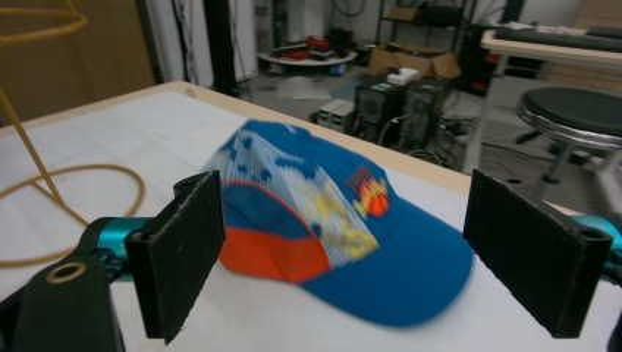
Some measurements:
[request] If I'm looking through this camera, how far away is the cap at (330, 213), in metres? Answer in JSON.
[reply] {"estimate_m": 0.25}
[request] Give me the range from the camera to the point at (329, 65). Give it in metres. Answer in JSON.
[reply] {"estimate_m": 3.05}
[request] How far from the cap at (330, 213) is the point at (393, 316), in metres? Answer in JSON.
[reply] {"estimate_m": 0.09}
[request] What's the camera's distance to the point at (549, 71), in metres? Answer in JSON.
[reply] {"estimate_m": 2.04}
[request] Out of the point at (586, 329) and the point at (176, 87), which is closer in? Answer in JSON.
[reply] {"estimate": "point at (586, 329)"}
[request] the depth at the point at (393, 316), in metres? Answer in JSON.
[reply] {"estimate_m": 0.24}
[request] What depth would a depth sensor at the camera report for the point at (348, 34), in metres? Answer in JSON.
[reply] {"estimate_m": 3.15}
